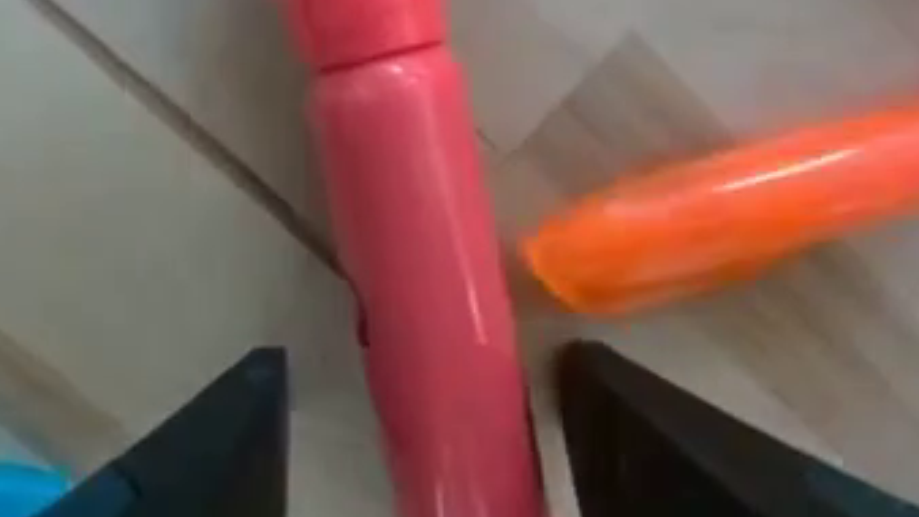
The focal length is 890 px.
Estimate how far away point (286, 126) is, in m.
0.101
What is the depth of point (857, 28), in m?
0.096
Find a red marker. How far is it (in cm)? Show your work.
Location: (403, 278)
Edges: (346, 267), (495, 238)
Apparent size = √((495 − 346)² + (267 − 238)²) = 152 px
Real size ≈ 1.6 cm
Distance from the camera = focal length × real size / apparent size = 890 × 1.6 / 152 = 9.4 cm
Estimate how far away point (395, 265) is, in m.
0.091
